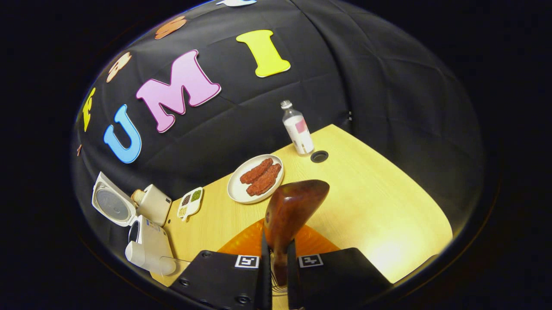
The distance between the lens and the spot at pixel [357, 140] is 0.37 metres.
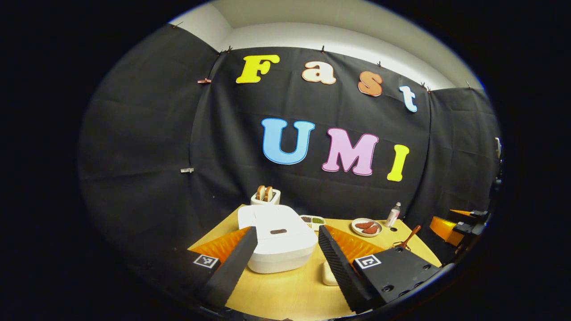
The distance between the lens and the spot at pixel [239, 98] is 0.85 metres.
